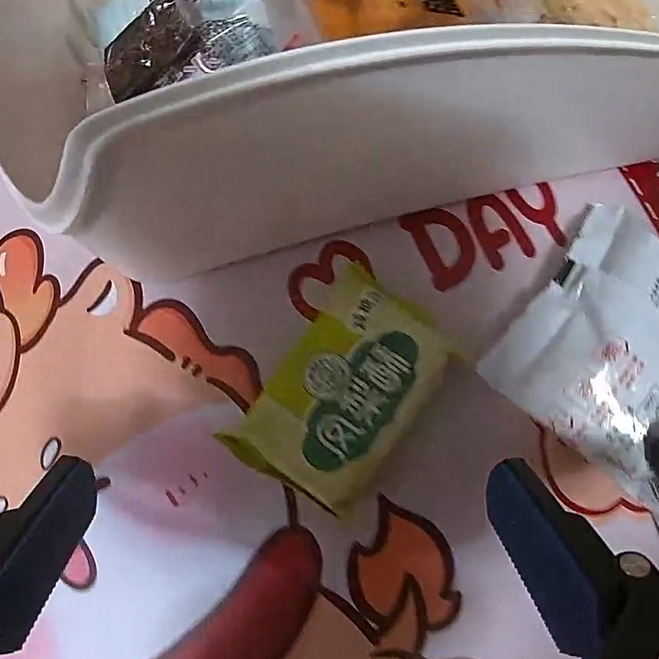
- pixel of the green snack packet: [350, 399]
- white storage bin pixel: [365, 138]
